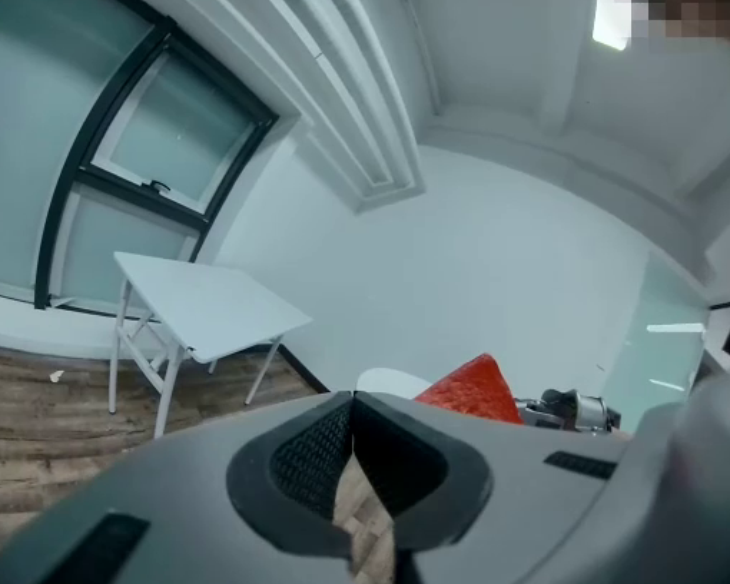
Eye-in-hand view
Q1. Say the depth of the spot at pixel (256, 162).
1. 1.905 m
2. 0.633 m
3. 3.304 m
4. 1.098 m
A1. 4

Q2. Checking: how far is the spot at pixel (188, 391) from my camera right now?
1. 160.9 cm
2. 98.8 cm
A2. 2

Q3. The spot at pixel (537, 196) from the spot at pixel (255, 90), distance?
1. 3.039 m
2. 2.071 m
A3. 2

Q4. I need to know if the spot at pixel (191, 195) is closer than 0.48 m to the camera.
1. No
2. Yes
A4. 1

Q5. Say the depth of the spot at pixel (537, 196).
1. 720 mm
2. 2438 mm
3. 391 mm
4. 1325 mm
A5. 4

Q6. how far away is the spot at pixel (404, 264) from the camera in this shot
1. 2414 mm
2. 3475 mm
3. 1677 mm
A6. 3

